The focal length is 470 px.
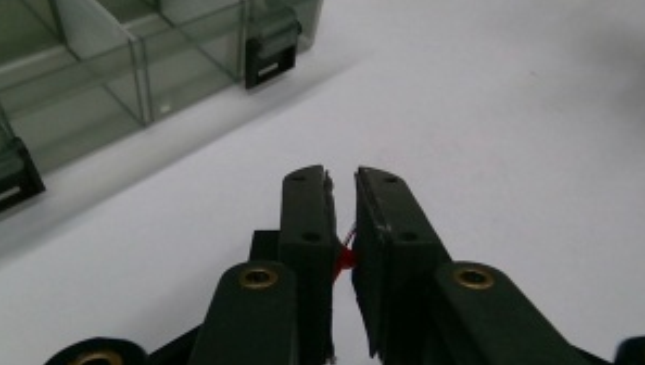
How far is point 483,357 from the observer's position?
0.192ft

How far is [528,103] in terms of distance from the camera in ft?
0.82

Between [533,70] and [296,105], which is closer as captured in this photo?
[296,105]

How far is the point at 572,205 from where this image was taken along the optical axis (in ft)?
0.68

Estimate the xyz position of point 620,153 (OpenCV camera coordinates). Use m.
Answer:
(0.148, -0.014, 0.238)

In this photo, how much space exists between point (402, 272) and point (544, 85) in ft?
0.73

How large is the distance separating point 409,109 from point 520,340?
0.18m

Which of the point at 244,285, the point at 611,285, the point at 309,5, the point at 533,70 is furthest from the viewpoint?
the point at 533,70

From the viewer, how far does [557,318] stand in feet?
0.56

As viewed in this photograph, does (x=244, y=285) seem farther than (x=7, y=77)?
No

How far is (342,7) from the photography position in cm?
26.9

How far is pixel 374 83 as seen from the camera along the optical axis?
0.766 feet

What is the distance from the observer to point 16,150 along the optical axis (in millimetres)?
140

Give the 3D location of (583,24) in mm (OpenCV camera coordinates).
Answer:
(168, -101, 312)

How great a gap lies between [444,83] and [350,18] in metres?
0.07

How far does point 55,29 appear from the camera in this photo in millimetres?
200

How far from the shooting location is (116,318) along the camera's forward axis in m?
0.14

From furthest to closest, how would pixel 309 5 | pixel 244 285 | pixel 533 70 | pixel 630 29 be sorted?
pixel 630 29 → pixel 533 70 → pixel 309 5 → pixel 244 285

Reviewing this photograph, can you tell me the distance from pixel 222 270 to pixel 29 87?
8.0cm

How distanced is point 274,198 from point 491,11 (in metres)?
0.20

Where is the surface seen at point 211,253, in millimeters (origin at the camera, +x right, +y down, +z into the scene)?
(-38, 24, 158)

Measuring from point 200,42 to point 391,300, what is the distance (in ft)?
0.44
